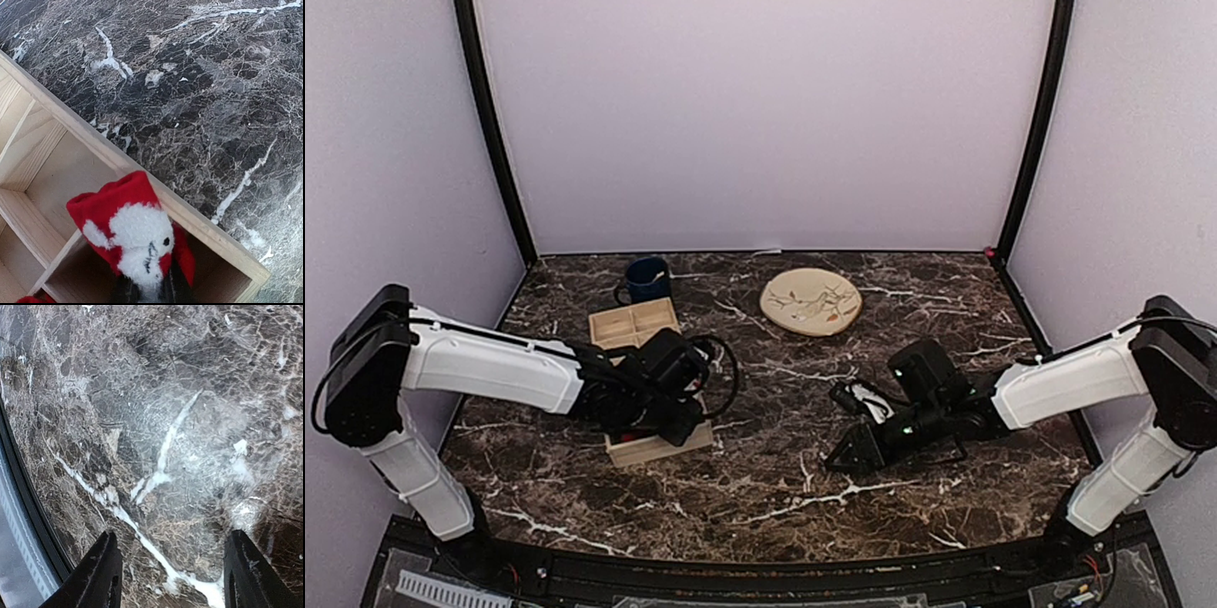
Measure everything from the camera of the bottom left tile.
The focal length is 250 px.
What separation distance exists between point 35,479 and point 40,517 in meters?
0.039

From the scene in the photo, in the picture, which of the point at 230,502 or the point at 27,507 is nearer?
the point at 230,502

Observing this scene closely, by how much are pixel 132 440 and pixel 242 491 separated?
0.068 m

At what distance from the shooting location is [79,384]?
0.171 metres

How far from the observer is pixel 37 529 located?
0.246m

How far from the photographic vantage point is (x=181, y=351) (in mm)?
113

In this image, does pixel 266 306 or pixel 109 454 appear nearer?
pixel 266 306

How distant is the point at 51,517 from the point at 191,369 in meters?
0.185

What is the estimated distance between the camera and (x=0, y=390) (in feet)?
1.046

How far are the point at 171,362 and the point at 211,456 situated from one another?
5.1 centimetres

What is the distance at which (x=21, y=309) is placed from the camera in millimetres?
269

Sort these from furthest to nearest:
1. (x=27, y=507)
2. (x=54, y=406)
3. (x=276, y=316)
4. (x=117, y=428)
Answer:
(x=27, y=507) → (x=54, y=406) → (x=117, y=428) → (x=276, y=316)

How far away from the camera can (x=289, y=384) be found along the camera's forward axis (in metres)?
0.082

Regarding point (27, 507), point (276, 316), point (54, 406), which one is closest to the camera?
point (276, 316)

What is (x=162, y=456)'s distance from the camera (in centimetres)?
12.5

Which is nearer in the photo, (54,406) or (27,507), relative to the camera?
(54,406)

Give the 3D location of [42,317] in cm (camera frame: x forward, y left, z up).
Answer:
(21.8, 11.7, 14.6)

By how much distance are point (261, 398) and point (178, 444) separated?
45 mm

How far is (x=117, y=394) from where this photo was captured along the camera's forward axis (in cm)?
14.4

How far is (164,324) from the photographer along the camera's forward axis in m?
0.119

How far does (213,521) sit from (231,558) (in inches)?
1.30

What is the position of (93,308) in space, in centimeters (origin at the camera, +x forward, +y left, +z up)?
(15.9, 4.4, 10.8)

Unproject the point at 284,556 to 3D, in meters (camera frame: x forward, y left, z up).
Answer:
(0.086, -0.054, -0.042)
